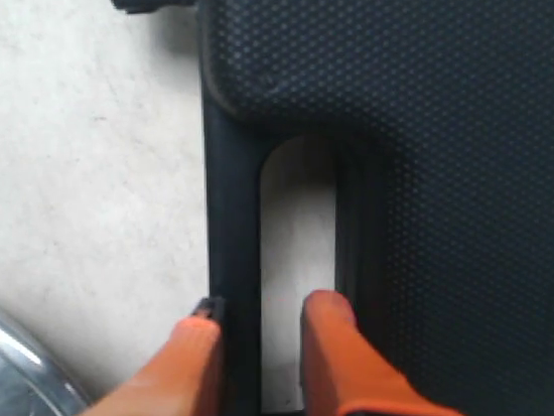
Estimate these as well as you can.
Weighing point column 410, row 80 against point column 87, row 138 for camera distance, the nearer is point column 410, row 80.
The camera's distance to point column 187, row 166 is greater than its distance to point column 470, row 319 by 0.045 metres.
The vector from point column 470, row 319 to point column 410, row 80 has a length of 0.054 metres.
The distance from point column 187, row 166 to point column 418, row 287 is 0.080 metres.
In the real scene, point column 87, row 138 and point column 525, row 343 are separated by 0.129 metres, point to point.
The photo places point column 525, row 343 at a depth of 0.113 metres.
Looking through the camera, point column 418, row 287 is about 0.109 metres away.
